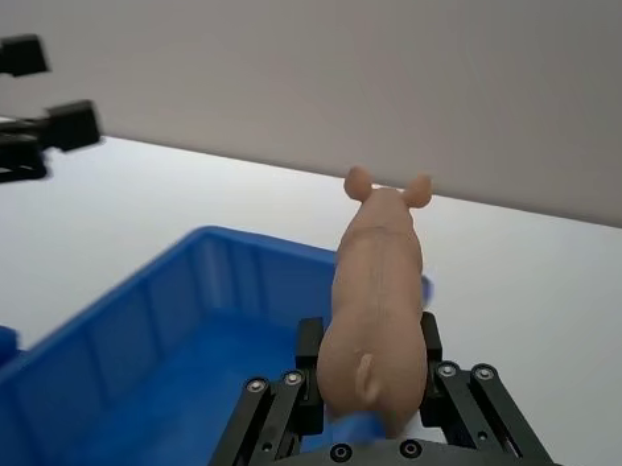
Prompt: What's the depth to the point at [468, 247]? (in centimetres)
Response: Its depth is about 48.0 centimetres.

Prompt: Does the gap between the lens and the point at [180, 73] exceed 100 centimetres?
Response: No.

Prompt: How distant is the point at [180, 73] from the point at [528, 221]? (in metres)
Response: Looks like 0.454 metres.

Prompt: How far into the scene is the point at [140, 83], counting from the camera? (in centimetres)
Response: 69.4 centimetres.

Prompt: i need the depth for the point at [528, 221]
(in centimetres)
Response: Its depth is about 51.3 centimetres.

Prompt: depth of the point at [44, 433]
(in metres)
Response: I'd estimate 0.297 metres.

